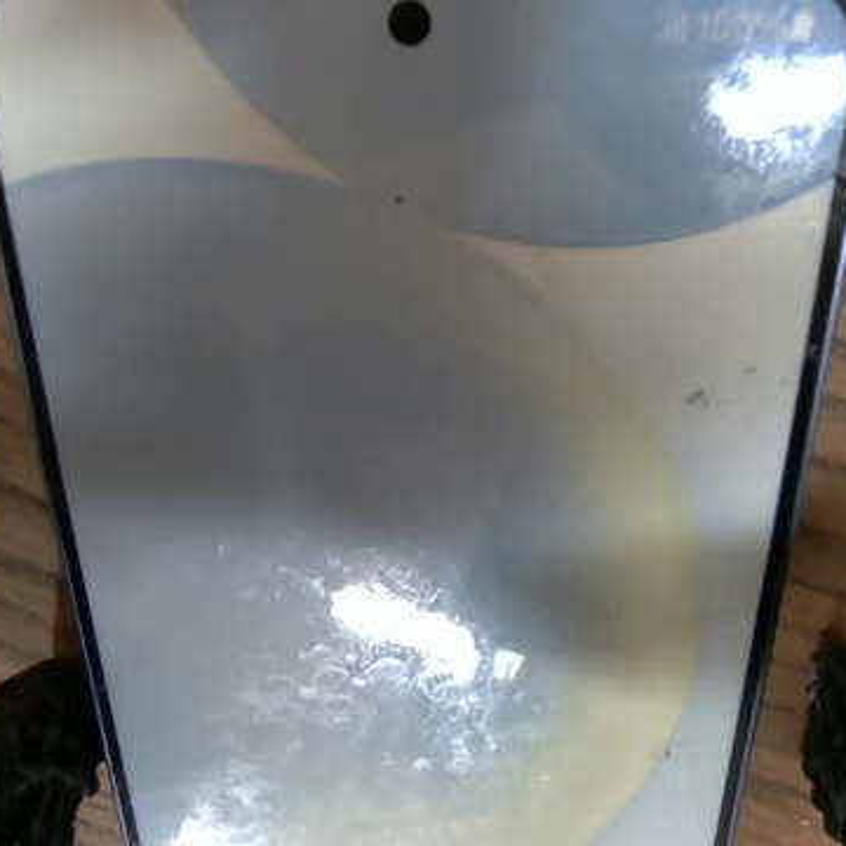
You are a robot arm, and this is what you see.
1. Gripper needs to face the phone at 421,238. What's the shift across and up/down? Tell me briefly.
About 0.1 in left and 2.2 in up.
